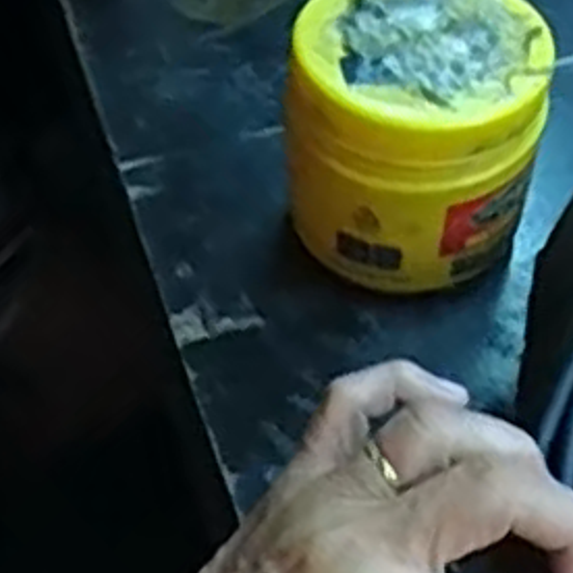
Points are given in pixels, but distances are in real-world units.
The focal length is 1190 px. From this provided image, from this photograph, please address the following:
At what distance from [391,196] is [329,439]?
0.386ft

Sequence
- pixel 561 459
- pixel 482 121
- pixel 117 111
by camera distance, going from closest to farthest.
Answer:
pixel 561 459 → pixel 482 121 → pixel 117 111

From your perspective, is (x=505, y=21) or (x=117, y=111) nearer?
(x=505, y=21)

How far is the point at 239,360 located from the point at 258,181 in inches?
3.61

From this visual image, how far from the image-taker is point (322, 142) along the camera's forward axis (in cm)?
41.5

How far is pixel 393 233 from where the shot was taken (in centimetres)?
43.2

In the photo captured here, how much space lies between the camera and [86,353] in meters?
0.701

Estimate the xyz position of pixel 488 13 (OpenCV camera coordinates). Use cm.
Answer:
(7.2, -9.7, 43.1)

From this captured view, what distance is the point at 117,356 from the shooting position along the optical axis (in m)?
0.705

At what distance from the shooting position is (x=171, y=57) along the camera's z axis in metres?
0.552

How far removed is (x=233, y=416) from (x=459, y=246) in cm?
10.5

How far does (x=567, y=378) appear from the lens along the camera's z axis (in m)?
0.347

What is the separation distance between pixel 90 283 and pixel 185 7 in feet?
0.639

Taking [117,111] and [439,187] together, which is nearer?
[439,187]

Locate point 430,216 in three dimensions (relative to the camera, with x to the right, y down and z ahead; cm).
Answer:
(5.1, -2.5, 42.6)

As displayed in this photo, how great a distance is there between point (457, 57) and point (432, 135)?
0.110 ft

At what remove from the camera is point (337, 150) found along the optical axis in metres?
0.412

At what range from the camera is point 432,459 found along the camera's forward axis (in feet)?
1.005

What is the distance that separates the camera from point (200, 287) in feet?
1.557

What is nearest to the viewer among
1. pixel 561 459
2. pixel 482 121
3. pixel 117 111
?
pixel 561 459

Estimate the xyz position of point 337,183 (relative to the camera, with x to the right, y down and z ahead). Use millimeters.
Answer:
(18, -36, 426)

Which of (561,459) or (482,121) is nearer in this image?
(561,459)

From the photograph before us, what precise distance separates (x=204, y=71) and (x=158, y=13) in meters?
0.052
